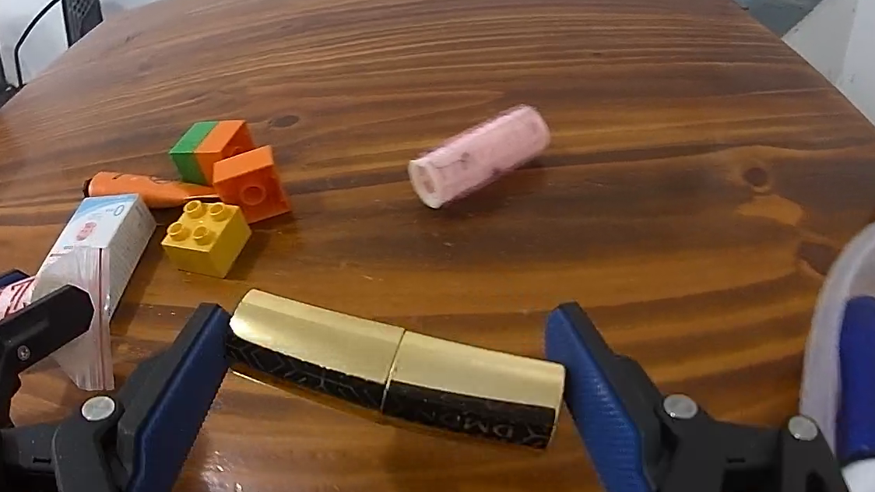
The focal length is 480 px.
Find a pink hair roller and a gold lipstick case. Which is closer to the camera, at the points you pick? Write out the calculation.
Pink hair roller: at (515, 137), depth ≈ 22.5 cm
Gold lipstick case: at (407, 376), depth ≈ 9.4 cm
Comparison: 9.4 < 22.5
Closer to the camera: gold lipstick case
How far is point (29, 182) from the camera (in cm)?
33.4
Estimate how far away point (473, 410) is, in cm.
9.0
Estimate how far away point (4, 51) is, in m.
2.137
